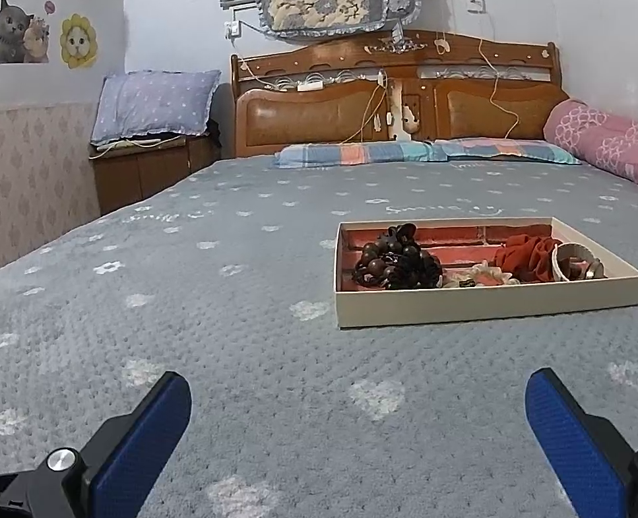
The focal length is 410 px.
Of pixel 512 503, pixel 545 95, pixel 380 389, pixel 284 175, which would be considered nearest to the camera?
pixel 512 503

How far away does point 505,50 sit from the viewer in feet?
6.005

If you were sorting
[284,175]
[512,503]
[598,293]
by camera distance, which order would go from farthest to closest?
1. [284,175]
2. [598,293]
3. [512,503]

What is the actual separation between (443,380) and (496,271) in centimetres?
17.0

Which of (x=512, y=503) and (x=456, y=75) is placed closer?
(x=512, y=503)

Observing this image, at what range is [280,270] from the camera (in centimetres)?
51.5

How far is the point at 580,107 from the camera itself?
1.515 metres

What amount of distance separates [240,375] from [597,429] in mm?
269

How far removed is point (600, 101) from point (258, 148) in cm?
169.7

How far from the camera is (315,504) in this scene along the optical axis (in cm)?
18.5

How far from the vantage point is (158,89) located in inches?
72.83

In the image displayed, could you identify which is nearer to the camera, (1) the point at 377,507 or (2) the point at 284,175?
(1) the point at 377,507

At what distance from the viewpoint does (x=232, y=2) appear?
191.5 centimetres

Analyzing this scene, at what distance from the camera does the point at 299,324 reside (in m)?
0.378

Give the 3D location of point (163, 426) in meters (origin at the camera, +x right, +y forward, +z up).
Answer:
(-0.041, 0.094, -0.043)

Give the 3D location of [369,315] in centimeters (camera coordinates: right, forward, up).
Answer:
(4.5, 35.9, -5.0)

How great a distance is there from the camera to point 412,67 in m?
1.930

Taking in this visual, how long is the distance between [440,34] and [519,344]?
2048 millimetres

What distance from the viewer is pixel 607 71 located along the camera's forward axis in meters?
1.367

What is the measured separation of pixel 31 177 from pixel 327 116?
143.2 centimetres

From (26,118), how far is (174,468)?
1.824 metres

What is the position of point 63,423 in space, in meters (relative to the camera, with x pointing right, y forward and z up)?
(-0.187, 0.234, -0.116)

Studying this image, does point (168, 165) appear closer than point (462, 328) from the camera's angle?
No
